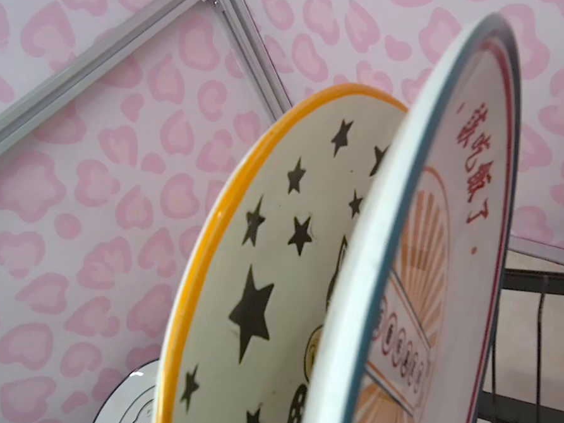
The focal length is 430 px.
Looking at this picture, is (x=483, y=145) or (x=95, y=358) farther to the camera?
(x=95, y=358)

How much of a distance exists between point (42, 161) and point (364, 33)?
1.472 ft

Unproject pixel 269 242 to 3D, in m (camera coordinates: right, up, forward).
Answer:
(-0.003, -0.008, 0.109)

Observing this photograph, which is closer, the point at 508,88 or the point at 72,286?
the point at 508,88

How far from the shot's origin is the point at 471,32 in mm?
98

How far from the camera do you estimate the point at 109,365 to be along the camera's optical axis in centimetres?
68.8

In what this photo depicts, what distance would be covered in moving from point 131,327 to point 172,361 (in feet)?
2.189

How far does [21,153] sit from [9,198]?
0.058 meters

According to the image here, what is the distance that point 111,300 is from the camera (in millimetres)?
671

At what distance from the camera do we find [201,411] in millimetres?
96

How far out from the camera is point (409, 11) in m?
0.491

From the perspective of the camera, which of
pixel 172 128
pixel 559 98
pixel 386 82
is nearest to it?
pixel 559 98

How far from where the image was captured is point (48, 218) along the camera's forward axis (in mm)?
597

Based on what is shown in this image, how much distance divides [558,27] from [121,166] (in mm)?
559

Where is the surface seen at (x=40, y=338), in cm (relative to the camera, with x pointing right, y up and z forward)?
(-35.2, -17.6, 61.6)

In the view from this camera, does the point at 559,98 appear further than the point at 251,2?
No

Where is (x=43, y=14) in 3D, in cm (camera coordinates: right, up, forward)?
(-29.5, 22.5, 55.4)

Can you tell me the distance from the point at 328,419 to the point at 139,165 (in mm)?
647

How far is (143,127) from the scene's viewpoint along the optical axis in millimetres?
653

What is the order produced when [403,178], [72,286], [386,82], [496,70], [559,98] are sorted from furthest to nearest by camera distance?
[72,286]
[386,82]
[559,98]
[496,70]
[403,178]

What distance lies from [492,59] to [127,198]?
613 millimetres

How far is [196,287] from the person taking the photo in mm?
93

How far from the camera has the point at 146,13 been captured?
59.4 centimetres
